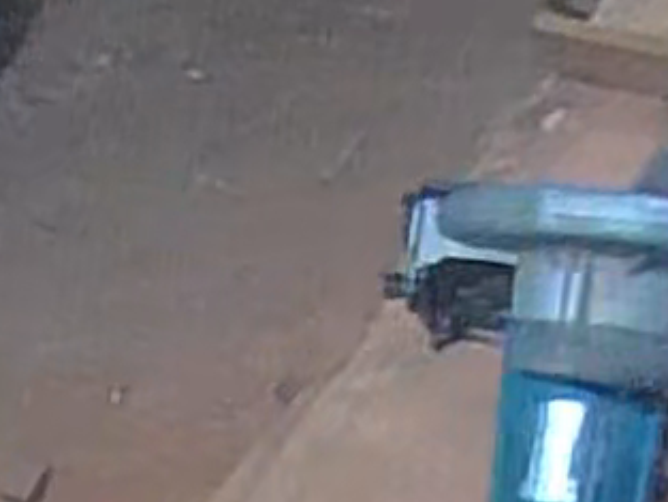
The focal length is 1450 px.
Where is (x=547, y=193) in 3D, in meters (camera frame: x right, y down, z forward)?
(0.119, -0.032, 0.805)

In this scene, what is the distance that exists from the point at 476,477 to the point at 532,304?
6.01 inches

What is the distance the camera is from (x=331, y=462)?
3.182ft

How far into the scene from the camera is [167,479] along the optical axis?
1.99m

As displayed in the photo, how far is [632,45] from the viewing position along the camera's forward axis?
3.799 feet

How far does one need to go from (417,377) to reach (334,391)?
0.06 metres

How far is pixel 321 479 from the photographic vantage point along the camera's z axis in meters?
0.96

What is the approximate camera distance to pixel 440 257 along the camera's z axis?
0.91 metres

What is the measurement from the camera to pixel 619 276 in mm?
824

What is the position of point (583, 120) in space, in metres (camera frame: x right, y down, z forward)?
(0.191, -0.100, 1.108)

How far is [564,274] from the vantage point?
2.720ft

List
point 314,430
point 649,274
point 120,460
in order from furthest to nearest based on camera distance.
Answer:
1. point 120,460
2. point 314,430
3. point 649,274

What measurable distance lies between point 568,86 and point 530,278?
365mm

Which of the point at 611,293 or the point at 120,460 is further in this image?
the point at 120,460

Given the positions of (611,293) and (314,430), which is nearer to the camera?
(611,293)

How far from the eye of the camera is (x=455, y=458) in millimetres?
962

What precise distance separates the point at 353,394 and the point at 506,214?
213mm

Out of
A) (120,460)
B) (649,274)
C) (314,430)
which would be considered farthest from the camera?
(120,460)

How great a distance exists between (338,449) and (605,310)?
0.23m

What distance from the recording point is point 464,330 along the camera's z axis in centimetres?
100.0

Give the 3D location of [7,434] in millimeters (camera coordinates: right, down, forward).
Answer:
(-432, 243, 1944)

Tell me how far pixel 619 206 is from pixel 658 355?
8.4 centimetres
